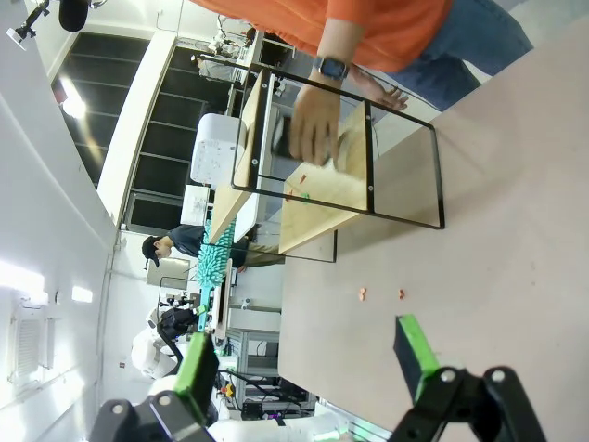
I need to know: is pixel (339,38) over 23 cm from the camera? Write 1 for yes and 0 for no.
1

